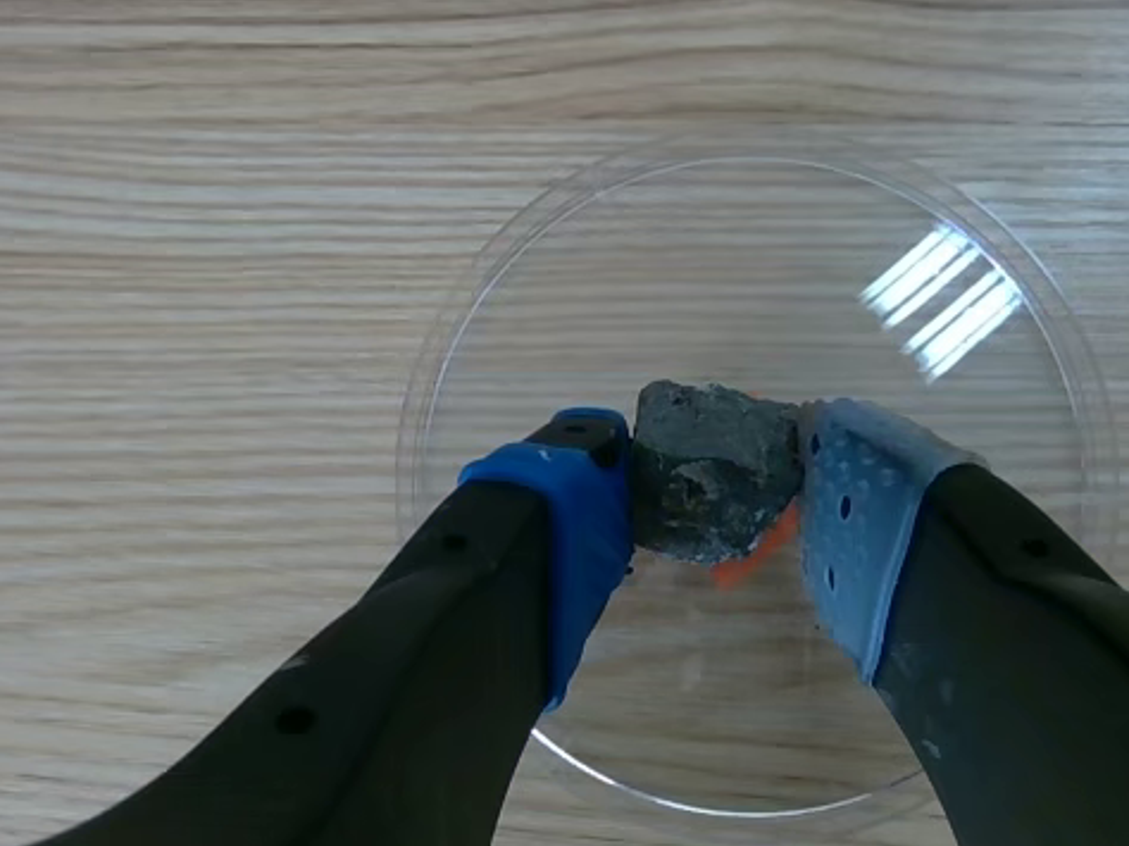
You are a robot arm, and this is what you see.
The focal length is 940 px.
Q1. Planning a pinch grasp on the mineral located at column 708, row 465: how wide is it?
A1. 2.5 cm.

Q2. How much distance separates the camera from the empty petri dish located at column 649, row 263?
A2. 13.8 cm.

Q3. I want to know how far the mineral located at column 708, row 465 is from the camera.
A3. 13.6 cm.

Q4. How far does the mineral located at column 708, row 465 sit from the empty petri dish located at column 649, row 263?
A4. 3.1 cm.

